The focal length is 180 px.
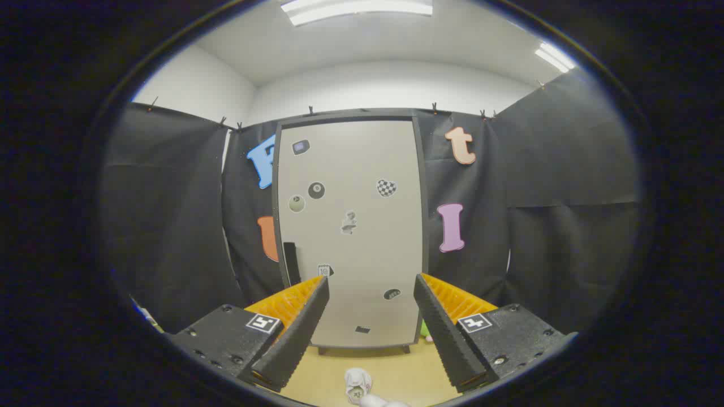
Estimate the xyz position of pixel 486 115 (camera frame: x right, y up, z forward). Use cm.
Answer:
(85.4, 74.2, 92.7)

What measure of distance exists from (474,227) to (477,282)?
440mm

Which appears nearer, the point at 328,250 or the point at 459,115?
the point at 328,250

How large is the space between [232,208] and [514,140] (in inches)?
71.23

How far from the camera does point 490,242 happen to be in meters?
0.915

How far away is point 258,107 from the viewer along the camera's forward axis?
1103mm

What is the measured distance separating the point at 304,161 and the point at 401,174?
0.255 m

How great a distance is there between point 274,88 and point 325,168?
4.809ft

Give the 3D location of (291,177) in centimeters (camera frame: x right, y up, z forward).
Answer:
(-19.9, 8.5, 44.5)

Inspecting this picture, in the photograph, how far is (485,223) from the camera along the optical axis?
0.928 meters

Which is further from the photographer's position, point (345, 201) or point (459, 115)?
point (459, 115)

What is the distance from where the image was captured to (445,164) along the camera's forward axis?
0.951 m

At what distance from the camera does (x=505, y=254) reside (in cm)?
87.6

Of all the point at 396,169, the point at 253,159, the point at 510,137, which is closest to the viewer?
the point at 396,169

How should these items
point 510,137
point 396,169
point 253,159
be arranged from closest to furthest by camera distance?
point 396,169
point 510,137
point 253,159

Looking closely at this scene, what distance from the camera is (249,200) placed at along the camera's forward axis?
0.963 metres

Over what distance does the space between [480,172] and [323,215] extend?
37.85 inches

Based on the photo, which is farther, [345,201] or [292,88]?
[292,88]

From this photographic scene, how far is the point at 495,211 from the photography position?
90.9cm

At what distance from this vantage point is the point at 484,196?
93.2 centimetres

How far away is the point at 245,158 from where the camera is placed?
1.008 meters

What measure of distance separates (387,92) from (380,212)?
109.1 cm

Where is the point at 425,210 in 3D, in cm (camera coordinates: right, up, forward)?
(14.3, -1.2, 43.7)
